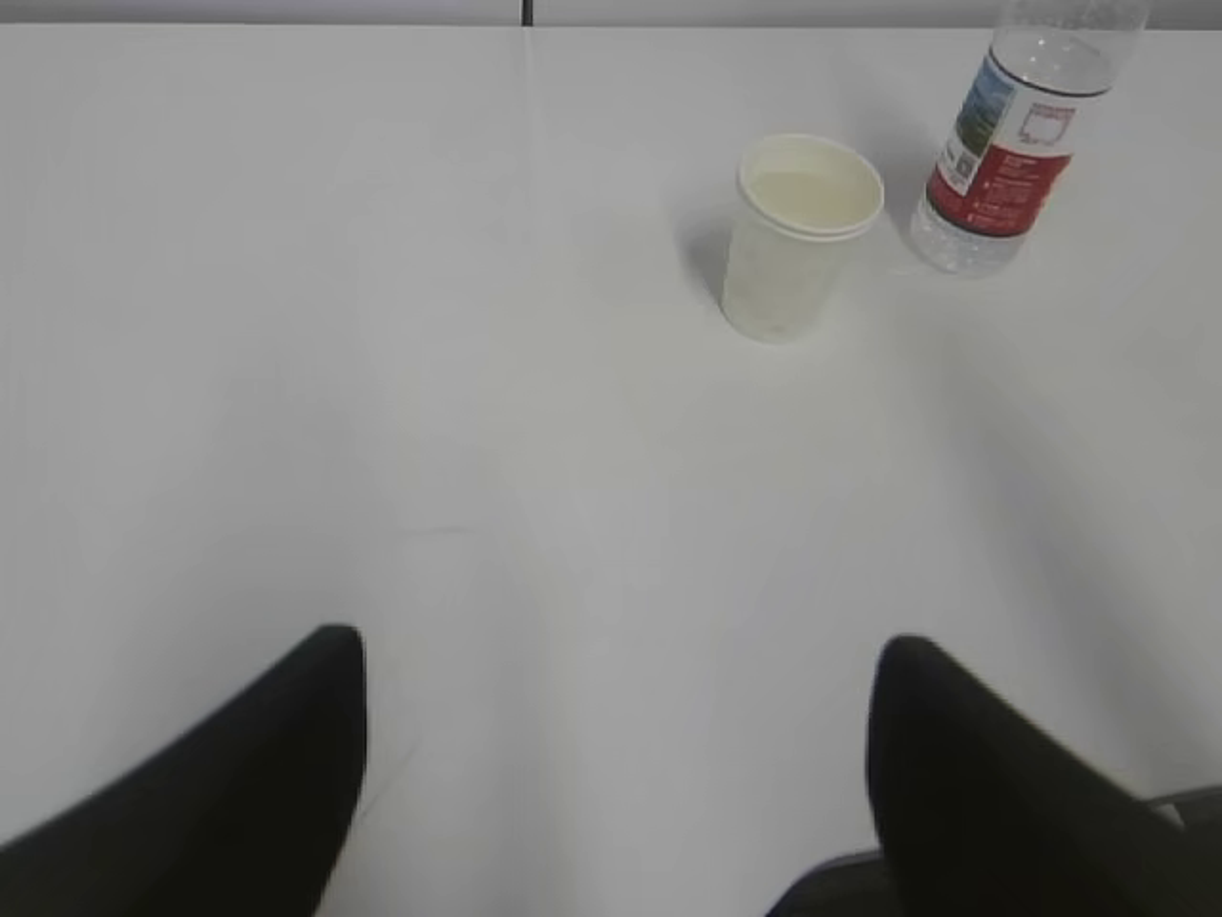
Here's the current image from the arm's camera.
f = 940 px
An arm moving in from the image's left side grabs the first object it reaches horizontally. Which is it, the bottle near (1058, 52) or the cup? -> The cup
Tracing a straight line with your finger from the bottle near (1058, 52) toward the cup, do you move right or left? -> Left
